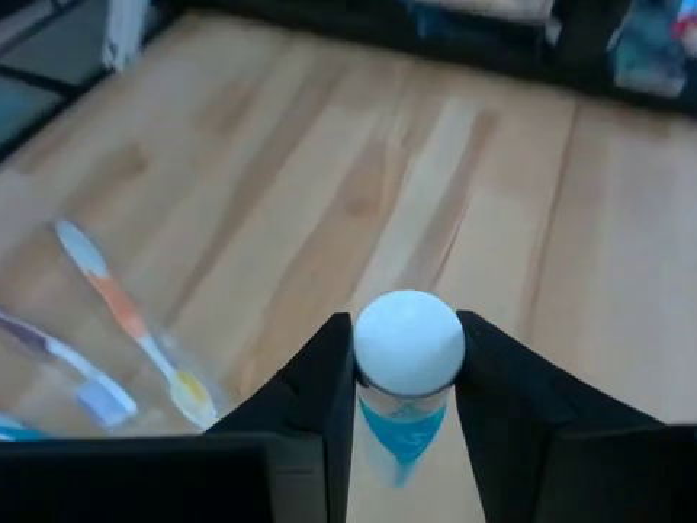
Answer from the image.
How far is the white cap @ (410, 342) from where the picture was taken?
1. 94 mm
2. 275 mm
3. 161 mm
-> 1. 94 mm
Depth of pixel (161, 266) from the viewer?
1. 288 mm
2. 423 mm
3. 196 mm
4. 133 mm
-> 1. 288 mm
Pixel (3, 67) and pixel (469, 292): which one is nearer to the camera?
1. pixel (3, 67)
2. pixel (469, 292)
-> 2. pixel (469, 292)
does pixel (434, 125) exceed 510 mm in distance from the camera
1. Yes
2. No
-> 2. No
